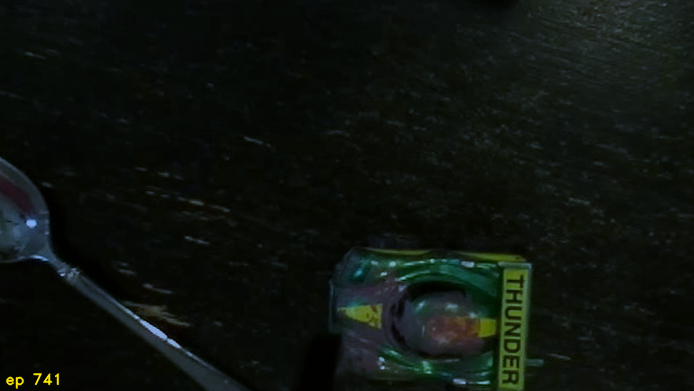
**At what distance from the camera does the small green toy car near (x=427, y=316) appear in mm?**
289 mm

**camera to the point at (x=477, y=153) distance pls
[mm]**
333 mm

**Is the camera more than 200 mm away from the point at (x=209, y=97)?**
yes

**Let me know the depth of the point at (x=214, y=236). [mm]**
342 mm

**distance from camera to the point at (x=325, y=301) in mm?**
339 mm

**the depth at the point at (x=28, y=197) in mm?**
338 mm

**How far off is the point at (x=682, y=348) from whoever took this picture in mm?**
327 mm

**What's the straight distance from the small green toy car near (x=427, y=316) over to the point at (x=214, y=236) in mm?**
105 mm

